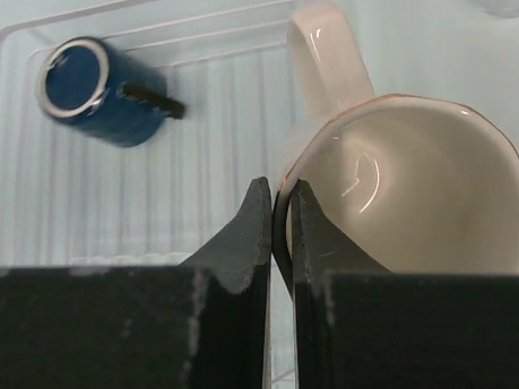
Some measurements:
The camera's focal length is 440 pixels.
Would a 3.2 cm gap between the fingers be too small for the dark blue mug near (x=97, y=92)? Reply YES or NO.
YES
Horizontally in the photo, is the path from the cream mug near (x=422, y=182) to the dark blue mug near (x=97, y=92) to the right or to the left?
Left
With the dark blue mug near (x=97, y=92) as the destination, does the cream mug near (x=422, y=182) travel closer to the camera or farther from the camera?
Farther
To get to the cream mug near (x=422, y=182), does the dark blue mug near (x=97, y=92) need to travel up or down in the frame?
Down
